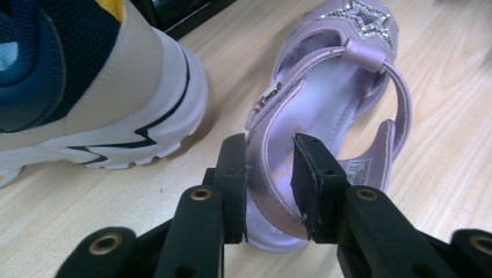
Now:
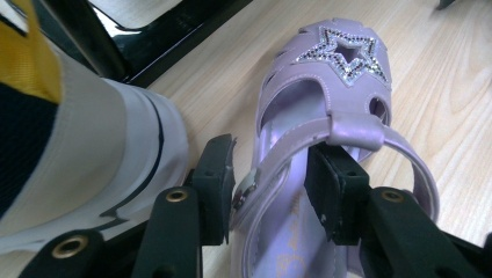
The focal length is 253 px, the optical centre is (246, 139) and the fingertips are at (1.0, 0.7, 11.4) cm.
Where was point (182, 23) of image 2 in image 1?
out of view
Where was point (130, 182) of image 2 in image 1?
[161, 106]
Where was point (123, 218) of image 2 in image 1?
[152, 139]
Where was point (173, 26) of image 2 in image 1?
out of view
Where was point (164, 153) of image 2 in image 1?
[189, 89]
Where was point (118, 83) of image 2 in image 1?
[157, 30]
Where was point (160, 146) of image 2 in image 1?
[187, 82]
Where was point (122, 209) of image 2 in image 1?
[152, 130]
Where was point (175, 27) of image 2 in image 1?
out of view
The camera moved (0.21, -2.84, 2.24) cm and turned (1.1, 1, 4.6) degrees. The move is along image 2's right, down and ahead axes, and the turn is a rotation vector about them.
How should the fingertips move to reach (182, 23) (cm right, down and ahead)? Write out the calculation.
In image 1: out of view, so can't triangulate
Estimated depth ≈ 17.0 cm
Right of the camera = (x - centre x) × depth / focal length = (182 - 246) × 17.0 / 253 = -4.3 cm
Down from the camera = (y - centre y) × depth / focal length = (23 - 139) × 17.0 / 253 = -7.8 cm
From the fingertips = (right, down, depth) - fingertips = (-4.3, -7.8, 17.0) - (1.0, 0.7, 11.4) = (-5.3, -8.5, 5.6) cm
Would the fingertips close on that exact spot? no
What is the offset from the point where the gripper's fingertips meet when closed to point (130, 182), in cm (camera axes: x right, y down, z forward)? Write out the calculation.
In image 1: (161, 106)
Lens distortion: small
Corrected for the turn = (161, 106) rotated by (-1.1, -1, -4.6) degrees = (154, 118)
Parallax in y = 118 - 182 = -64 px
Pixels from centre = 118 - 139 = -21 px
Depth = (focal length × move down - pixels from centre × move ahead) / parallax = (253 × (-2.84) - (-21) × 2.24) / (-64) = (-718.52 - (-47.04)) / (-64) = -671.48 / (-64) = 10.5 cm
Right of the camera = (x - centre x) × depth / focal length = (130 - 246) × 10.5 / 253 = -4.8 cm
Down from the camera = (y - centre y) × depth / focal length = (182 - 139) × 10.5 / 253 = 1.8 cm
From the fingertips = (right, down, depth) - fingertips = (-4.8, 1.8, 10.5) - (1.0, 0.7, 11.4) = (-5.8, 1.1, -0.9) cm
Would the fingertips close on that exact spot? no
